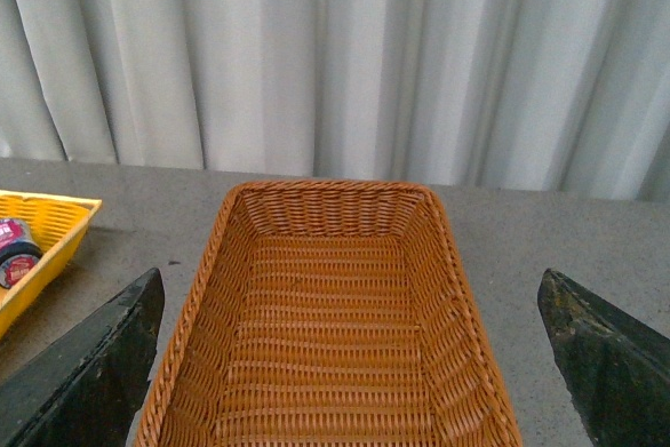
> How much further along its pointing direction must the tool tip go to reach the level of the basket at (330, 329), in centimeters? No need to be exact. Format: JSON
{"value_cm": 22}
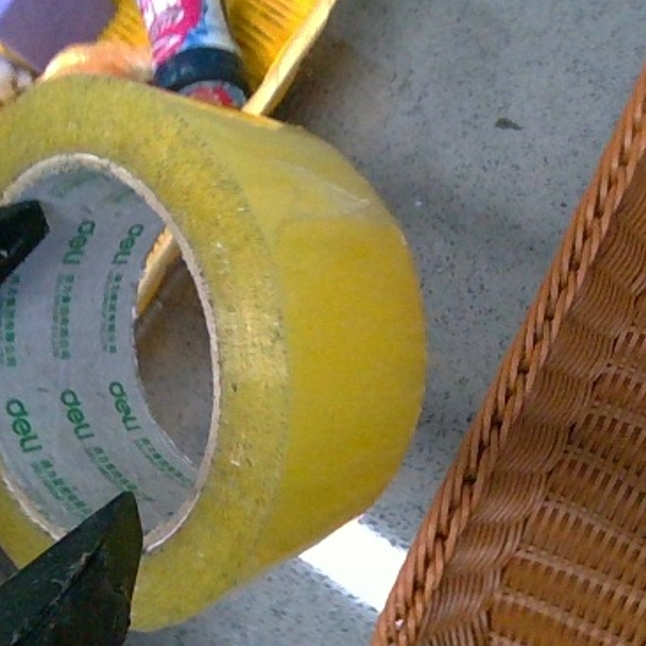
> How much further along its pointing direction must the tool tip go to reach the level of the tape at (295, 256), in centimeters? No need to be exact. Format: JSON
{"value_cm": 4}
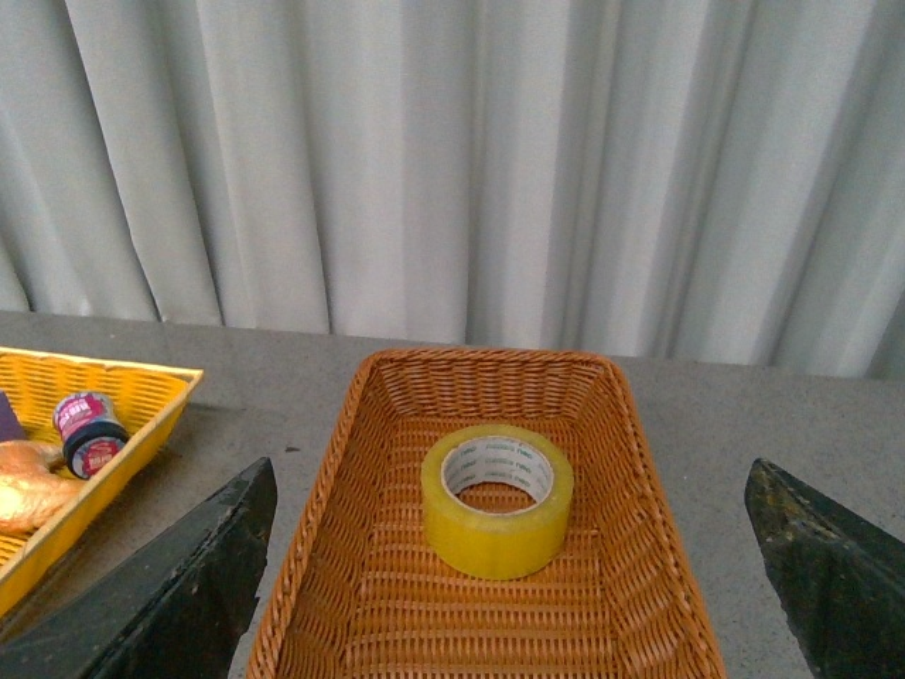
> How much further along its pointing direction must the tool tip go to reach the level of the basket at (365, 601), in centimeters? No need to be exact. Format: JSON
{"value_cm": 16}
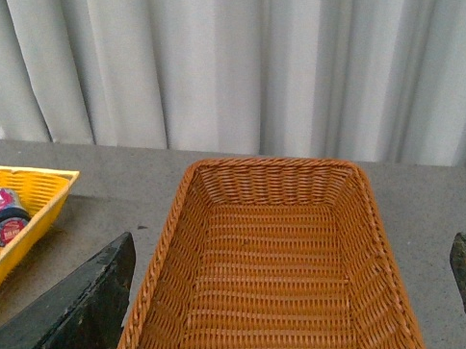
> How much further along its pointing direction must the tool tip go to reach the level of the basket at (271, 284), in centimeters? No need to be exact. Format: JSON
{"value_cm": 22}
